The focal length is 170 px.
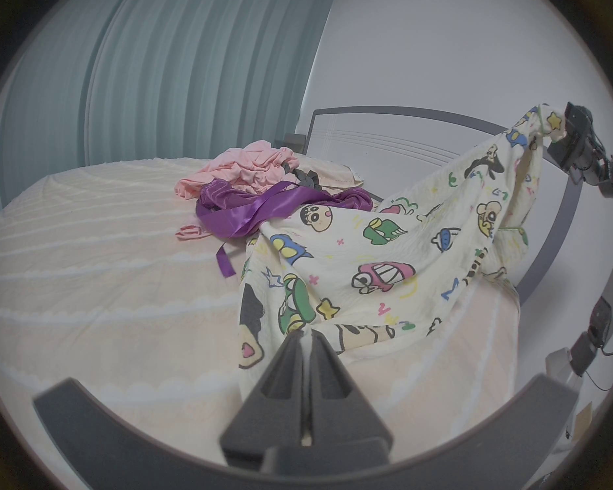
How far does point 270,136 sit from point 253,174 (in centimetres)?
125.7

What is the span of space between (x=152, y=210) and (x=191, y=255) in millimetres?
185

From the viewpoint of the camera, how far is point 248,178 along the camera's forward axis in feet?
1.289

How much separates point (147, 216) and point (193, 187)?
0.417ft

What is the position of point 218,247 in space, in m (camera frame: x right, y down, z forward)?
(-0.124, 0.003, 0.222)

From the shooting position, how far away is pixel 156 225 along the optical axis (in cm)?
22.4

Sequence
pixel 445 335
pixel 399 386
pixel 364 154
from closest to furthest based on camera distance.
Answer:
pixel 399 386 < pixel 445 335 < pixel 364 154

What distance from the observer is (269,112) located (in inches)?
47.24

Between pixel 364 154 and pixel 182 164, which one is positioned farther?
pixel 364 154

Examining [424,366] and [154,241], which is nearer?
[424,366]

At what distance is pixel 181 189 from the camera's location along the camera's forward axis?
12.82 inches

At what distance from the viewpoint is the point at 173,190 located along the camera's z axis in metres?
0.360

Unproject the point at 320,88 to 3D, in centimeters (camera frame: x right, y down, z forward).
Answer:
(11.0, -118.7, 99.9)

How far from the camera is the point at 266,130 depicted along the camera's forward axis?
1302mm

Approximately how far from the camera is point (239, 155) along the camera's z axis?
39.5cm

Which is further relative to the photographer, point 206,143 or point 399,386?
point 206,143

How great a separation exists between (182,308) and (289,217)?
0.503 feet

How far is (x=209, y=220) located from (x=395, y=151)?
0.754 metres

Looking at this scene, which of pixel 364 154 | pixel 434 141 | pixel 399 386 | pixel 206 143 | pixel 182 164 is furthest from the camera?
pixel 206 143

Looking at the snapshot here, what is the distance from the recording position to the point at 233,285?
0.585 feet

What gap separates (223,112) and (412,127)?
1.241m

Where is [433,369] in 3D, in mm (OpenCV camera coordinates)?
(137, 134, 130)

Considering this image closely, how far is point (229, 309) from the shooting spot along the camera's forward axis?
151mm
